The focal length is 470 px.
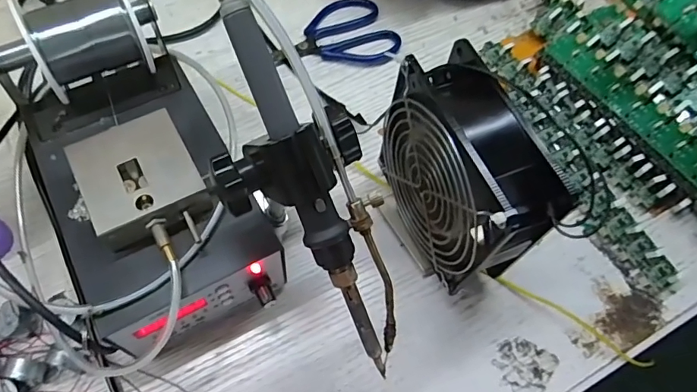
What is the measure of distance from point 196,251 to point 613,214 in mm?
314

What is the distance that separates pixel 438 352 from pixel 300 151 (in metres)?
0.191

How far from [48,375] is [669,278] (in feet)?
1.424

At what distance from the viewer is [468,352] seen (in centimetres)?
32.1

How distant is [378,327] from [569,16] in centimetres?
33.8

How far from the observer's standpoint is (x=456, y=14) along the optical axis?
0.481 m

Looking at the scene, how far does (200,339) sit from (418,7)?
0.379m

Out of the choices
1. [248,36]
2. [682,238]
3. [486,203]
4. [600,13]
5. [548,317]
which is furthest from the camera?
[600,13]

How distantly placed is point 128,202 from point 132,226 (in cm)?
1.3

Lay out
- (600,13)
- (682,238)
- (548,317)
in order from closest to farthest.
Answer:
1. (548,317)
2. (682,238)
3. (600,13)

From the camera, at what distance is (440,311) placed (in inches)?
13.08

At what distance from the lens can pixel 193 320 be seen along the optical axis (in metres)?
0.285

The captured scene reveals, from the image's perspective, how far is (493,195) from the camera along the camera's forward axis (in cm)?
23.4

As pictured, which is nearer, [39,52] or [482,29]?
[39,52]

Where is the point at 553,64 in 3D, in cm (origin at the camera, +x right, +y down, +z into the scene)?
(17.7, -11.3, 42.9)

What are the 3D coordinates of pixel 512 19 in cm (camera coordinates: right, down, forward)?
(16.0, -17.2, 48.3)

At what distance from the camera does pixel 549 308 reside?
33.9cm

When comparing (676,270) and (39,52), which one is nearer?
(39,52)

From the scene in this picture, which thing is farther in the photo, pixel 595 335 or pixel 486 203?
pixel 595 335

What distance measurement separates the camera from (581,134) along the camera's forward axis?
1.346 feet

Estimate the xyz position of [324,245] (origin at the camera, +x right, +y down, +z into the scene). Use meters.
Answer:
(-0.011, 0.023, 0.211)

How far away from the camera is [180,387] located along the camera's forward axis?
292 mm

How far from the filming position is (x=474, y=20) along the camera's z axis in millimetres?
479
